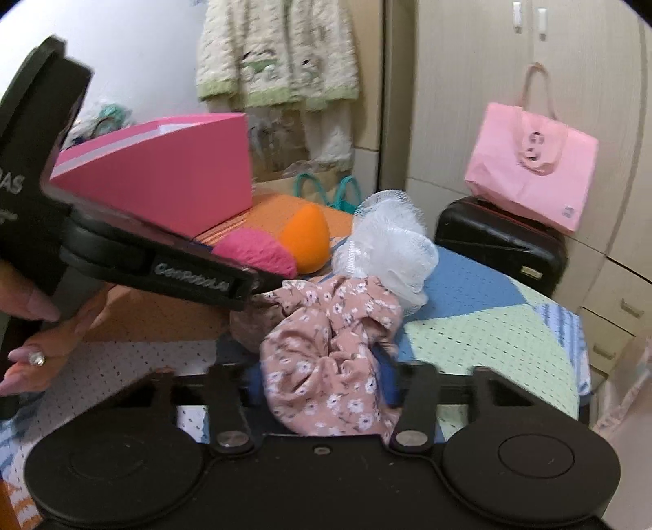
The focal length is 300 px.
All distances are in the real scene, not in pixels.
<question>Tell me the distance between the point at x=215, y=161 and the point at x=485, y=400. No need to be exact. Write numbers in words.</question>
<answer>twenty-nine centimetres</answer>
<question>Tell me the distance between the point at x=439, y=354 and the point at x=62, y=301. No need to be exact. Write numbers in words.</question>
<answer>twenty centimetres</answer>
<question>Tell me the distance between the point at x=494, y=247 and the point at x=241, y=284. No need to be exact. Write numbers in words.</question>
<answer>sixty-seven centimetres</answer>
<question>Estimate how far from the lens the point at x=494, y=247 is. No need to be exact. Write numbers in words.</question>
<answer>sixty-three centimetres</answer>
